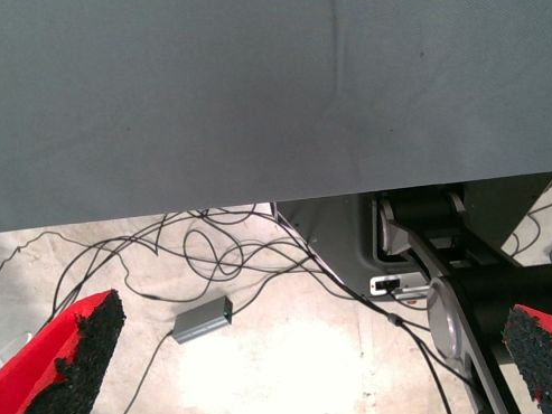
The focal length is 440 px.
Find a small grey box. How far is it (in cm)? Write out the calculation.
Location: (214, 314)
Opposite edges: (174, 331), (232, 307)
Apparent size = sqrt((232 - 174)**2 + (331 - 307)**2) = 63 px
Real size ~ 21.5 cm
Distance = focal length * real size / apparent size = 440 * 21.5 / 63 = 150.2 cm
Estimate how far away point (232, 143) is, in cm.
26.3
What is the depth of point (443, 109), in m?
0.26
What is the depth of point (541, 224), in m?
1.36
